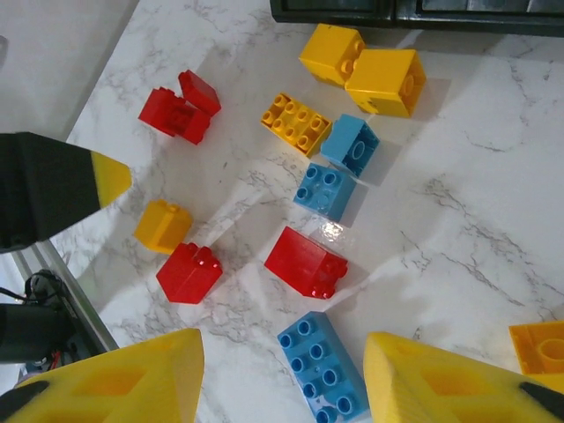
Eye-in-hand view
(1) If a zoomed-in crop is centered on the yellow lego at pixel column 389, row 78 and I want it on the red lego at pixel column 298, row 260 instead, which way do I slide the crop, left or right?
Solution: left
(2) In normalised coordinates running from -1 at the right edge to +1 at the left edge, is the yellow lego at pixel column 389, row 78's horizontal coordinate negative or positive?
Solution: negative
